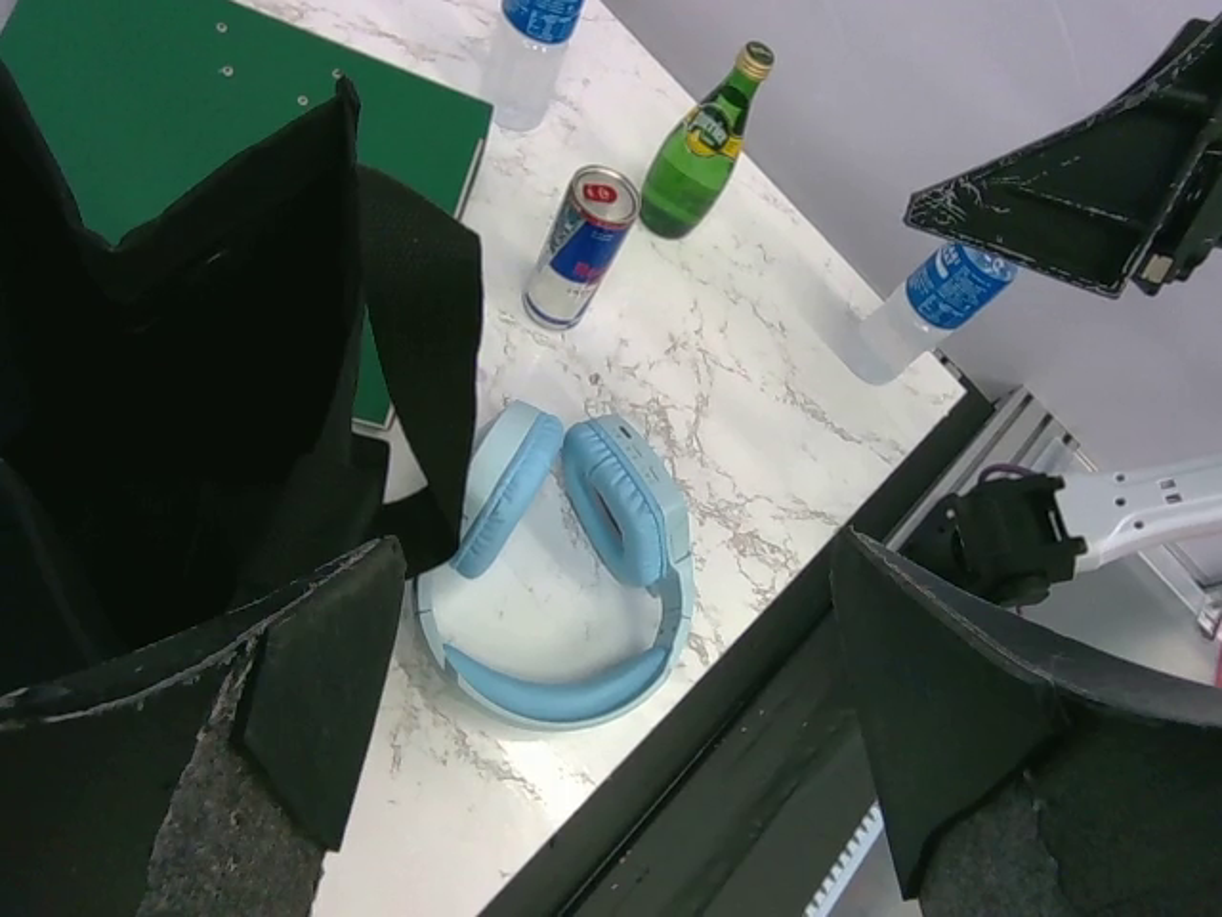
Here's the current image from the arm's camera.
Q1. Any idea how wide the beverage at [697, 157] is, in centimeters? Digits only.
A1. 5.7

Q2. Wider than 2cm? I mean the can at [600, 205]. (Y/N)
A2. Y

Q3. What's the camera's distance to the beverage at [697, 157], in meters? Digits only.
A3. 0.637

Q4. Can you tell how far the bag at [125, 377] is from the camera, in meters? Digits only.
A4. 0.291

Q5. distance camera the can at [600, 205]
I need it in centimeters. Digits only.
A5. 51.5

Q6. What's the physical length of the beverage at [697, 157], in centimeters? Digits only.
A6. 18.7

